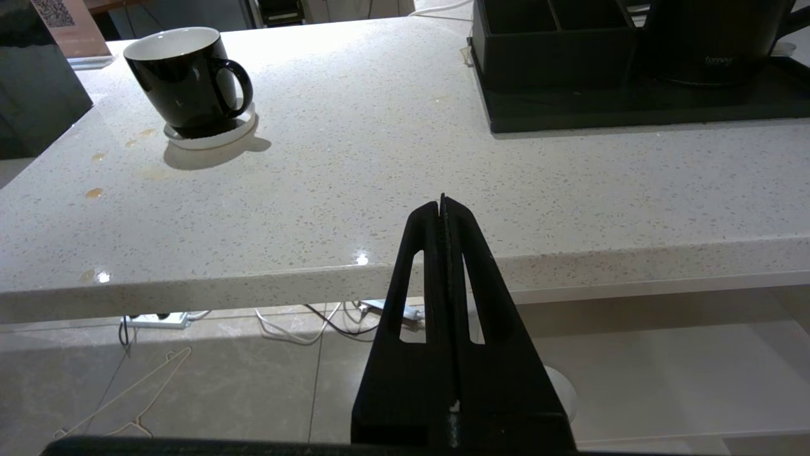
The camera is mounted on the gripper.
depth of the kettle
431 millimetres
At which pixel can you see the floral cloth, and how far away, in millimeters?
Not in frame
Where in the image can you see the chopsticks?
Not in frame
